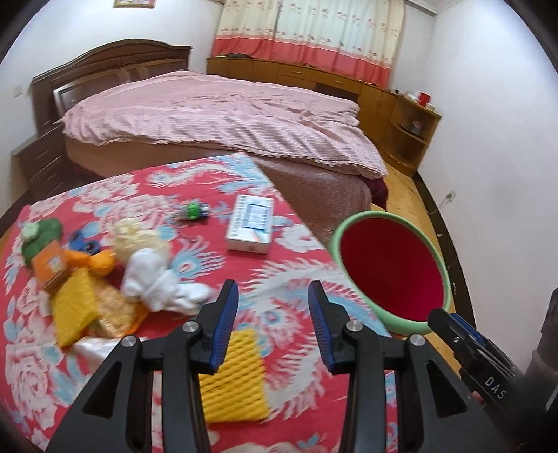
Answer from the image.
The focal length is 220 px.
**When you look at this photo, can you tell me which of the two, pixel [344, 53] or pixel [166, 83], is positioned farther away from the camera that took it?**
Pixel [344, 53].

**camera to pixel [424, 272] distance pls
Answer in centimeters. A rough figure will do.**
Around 36 centimeters.

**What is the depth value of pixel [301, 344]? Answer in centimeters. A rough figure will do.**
Around 18 centimeters.

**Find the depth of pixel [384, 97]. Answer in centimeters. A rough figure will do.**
Around 207 centimeters.

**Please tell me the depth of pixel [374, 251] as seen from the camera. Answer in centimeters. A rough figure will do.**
Around 43 centimeters.

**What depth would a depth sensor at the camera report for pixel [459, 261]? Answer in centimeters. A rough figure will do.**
Around 98 centimeters.

